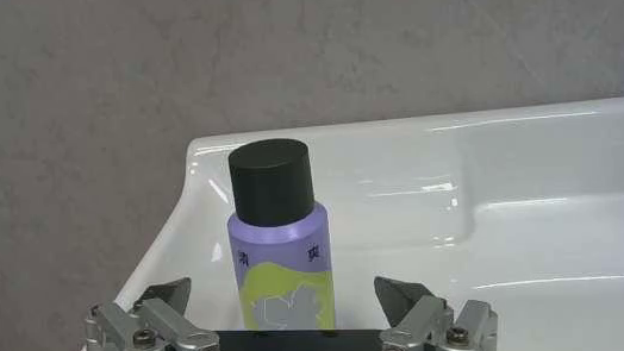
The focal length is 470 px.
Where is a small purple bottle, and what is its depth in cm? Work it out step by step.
Location: (278, 224)
Edge pixels: (229, 239), (328, 231)
Apparent size = sqrt((328 - 229)**2 + (239 - 231)**2) = 99 px
Real size ~ 4.1 cm
Depth = focal length * real size / apparent size = 470 * 4.1 / 99 = 19.5 cm
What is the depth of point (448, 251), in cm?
32.3
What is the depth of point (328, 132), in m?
0.375
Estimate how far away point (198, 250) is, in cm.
31.8
